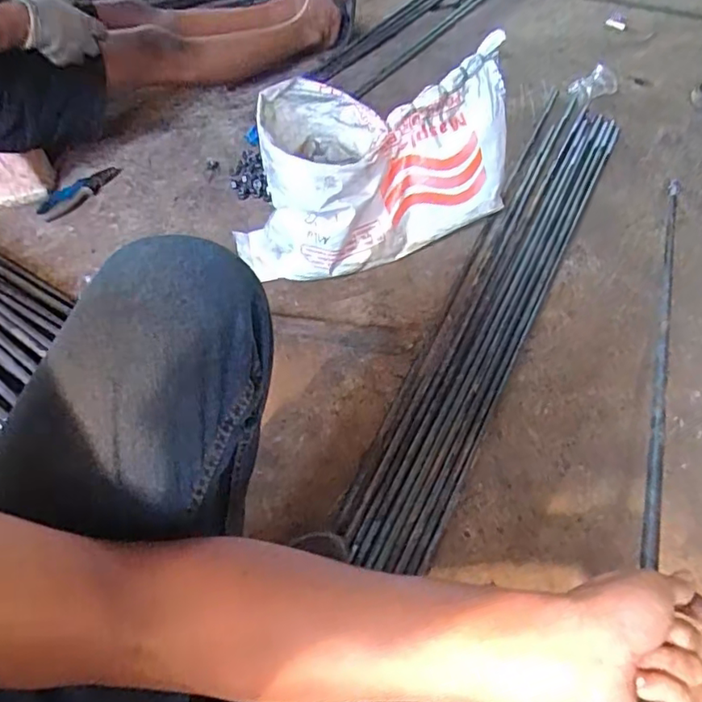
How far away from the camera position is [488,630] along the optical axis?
0.305m

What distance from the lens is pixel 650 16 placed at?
1.467 meters

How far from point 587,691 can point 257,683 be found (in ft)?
0.568

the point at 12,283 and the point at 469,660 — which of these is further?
the point at 12,283

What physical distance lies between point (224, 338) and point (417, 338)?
551 mm

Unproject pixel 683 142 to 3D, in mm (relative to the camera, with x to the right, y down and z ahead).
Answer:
(668, -419, 1139)

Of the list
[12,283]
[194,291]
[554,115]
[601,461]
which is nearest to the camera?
[194,291]

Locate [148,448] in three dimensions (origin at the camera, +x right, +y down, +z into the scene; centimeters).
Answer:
(-12.1, 5.8, 34.0)

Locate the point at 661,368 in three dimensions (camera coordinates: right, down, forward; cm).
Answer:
(31.0, 1.7, 56.8)

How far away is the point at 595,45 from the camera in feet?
4.596

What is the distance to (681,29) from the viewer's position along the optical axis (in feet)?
4.546

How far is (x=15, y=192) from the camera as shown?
1.131 metres

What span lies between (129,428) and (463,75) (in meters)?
0.778

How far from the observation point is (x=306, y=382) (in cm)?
86.2

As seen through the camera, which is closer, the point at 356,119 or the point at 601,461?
the point at 601,461

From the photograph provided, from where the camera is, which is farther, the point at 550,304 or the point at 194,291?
the point at 550,304

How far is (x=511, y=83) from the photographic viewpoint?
127.9cm

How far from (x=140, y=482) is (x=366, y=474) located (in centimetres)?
44.8

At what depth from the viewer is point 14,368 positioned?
77.1 cm

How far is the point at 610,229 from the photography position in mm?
1019

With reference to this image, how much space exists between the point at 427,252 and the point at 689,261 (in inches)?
17.08

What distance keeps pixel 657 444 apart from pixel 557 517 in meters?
0.283

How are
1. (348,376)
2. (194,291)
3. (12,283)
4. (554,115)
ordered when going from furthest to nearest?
(554,115) > (12,283) > (348,376) > (194,291)
